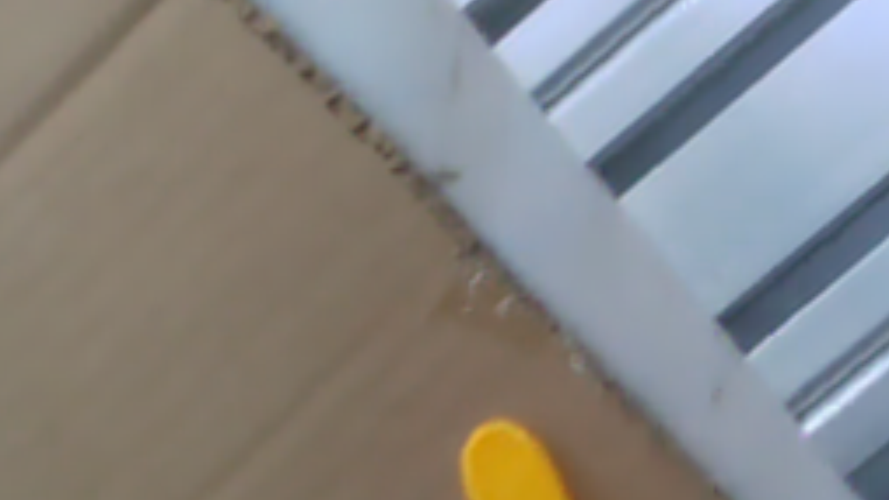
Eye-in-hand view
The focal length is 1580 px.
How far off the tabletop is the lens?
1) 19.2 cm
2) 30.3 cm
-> 2
